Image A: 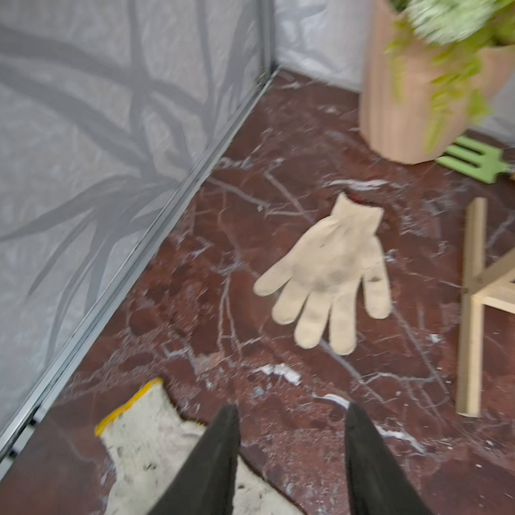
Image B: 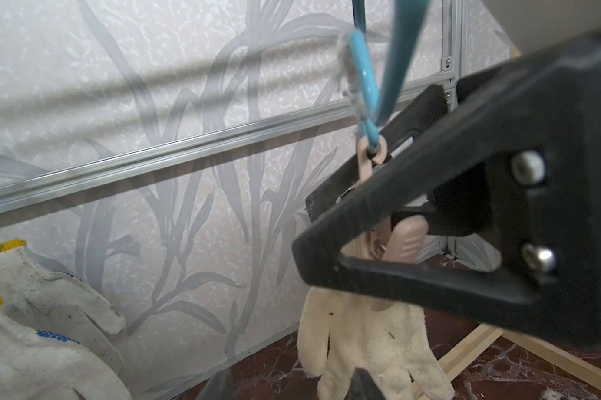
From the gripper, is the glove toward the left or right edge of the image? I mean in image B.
Left

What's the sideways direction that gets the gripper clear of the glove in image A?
Left

